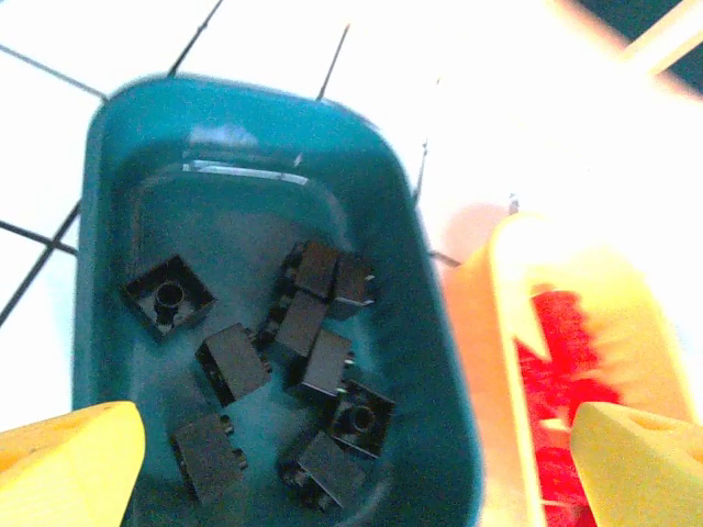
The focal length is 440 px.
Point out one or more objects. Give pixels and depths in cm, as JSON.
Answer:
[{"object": "black legos", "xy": [319, 351], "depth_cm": 22.2}, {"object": "dark teal tub", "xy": [110, 220], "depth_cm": 20.6}]

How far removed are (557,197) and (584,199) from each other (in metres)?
0.04

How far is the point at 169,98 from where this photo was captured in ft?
0.71

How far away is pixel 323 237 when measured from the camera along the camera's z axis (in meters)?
0.29

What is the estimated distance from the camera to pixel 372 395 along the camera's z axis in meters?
0.23

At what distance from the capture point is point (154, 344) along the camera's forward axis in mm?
218

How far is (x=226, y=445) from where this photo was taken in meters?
0.19

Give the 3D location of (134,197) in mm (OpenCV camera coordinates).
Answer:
(-118, -38, 237)

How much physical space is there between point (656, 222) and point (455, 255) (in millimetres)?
326

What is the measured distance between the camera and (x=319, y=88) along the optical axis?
0.35 m

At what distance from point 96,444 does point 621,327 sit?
36.3cm

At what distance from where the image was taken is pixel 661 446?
2.78 inches

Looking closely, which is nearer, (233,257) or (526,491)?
(526,491)

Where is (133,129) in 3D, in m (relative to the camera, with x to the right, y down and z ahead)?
(-0.107, -0.068, 0.214)

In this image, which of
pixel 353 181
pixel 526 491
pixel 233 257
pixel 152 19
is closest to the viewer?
pixel 526 491

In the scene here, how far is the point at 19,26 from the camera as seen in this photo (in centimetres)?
25.9

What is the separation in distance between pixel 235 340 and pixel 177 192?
10.1 centimetres

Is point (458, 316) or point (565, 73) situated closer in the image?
point (458, 316)
